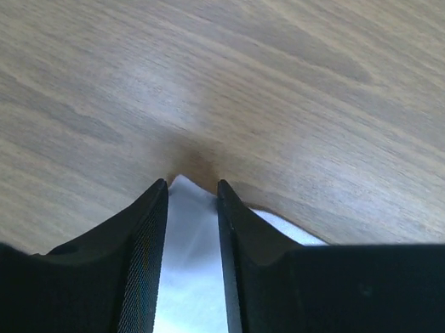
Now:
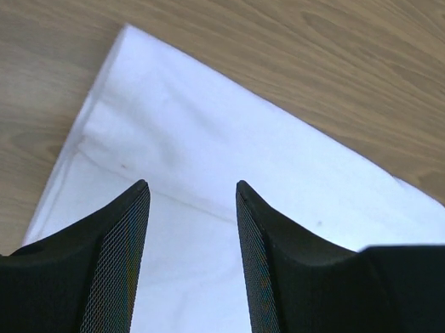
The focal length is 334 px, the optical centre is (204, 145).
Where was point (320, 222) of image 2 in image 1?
out of view
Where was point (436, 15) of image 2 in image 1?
out of view
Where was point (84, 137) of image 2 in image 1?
out of view
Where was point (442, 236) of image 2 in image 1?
out of view
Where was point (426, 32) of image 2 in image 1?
out of view
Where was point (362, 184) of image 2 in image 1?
out of view
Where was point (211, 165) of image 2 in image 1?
out of view
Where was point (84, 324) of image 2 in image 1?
on the gripper
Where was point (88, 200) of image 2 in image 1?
out of view
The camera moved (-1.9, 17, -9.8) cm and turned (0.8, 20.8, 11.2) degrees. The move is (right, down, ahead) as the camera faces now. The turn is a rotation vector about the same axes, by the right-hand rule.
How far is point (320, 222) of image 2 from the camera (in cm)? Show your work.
Match in image 1: out of view, so can't triangulate
Depth ≈ 31.1 cm
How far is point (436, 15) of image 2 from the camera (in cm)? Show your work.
Match in image 1: out of view, so can't triangulate
Depth ≈ 34.4 cm
